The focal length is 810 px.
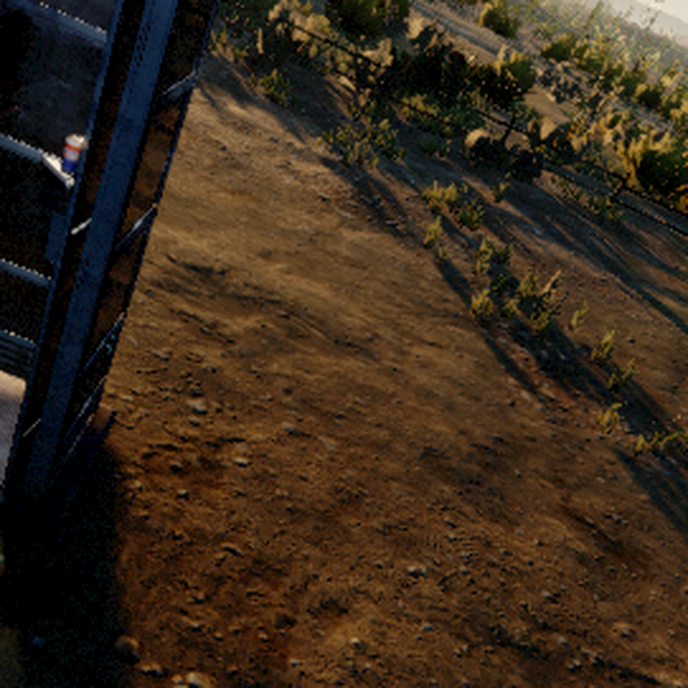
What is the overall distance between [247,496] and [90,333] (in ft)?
5.67

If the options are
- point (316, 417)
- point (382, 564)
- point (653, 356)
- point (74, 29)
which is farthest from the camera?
point (653, 356)

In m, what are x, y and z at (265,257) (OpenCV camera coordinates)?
(-0.84, -0.81, 8.52)

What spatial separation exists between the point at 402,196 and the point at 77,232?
9.98 metres

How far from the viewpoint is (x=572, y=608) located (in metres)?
5.21

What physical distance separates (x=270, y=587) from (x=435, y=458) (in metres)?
2.38

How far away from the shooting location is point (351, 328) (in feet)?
25.4

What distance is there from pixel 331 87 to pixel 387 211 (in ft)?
26.2

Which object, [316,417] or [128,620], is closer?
[128,620]

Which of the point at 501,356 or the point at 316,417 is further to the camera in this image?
the point at 501,356

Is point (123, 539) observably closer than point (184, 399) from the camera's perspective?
Yes

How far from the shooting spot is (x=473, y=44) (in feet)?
164

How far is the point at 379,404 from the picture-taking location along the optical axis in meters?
6.59

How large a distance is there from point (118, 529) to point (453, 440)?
3279 millimetres

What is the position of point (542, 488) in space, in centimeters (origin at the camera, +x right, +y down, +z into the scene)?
(153, 118, 655)

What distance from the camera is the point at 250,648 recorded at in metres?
3.63

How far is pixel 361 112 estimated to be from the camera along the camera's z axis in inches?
652

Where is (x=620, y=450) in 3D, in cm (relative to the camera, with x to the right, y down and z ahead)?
(252, 106, 791)

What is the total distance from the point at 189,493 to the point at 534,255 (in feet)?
32.6

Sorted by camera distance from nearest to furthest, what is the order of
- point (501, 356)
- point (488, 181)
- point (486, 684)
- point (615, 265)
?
1. point (486, 684)
2. point (501, 356)
3. point (615, 265)
4. point (488, 181)

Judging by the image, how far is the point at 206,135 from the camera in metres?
11.5

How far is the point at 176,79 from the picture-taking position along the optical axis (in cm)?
348

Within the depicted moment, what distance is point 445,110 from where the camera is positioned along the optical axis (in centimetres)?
2004
